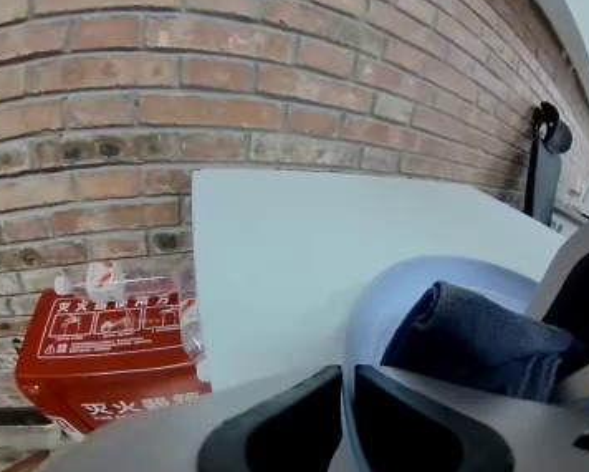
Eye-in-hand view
[INFO] point (219, 216) distance to camera: 0.289 m
[INFO] point (465, 245) vs point (349, 60) nearer: point (465, 245)
[INFO] camera distance difference point (335, 236) vs point (265, 368): 0.139 m
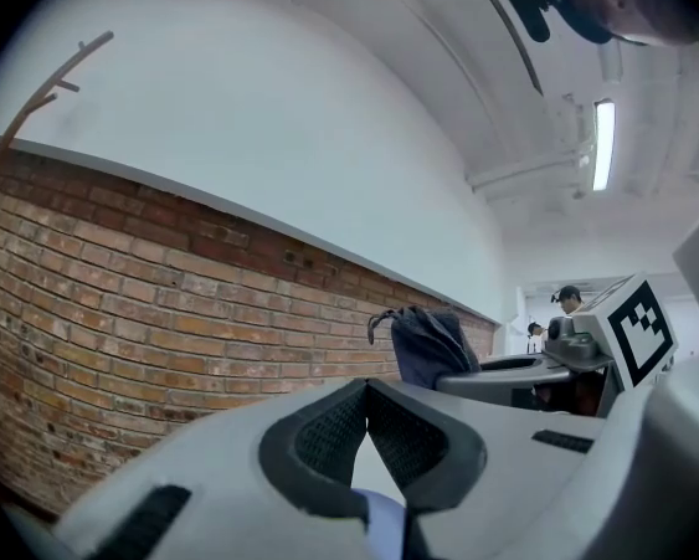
[INFO] point (518, 313) distance to camera: 2.289 m
[INFO] point (282, 348) vs point (368, 319) nearer: point (282, 348)
